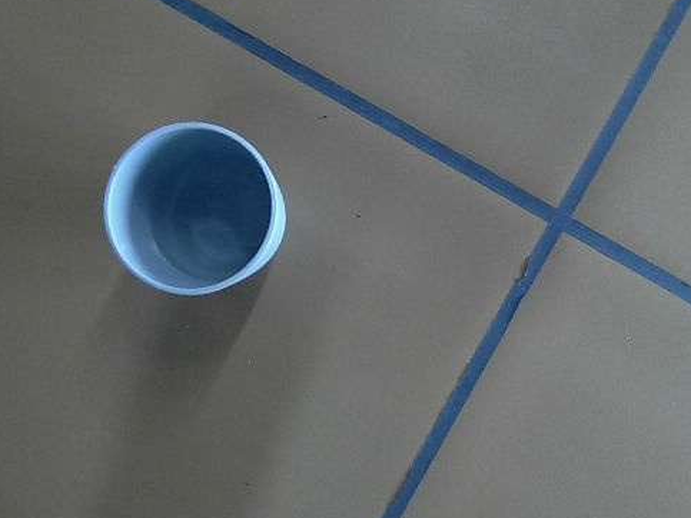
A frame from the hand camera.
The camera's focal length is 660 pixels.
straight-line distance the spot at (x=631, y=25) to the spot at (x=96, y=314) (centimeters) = 37.5
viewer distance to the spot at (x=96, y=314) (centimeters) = 41.2
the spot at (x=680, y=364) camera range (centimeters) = 39.9
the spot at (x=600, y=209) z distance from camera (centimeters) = 40.1
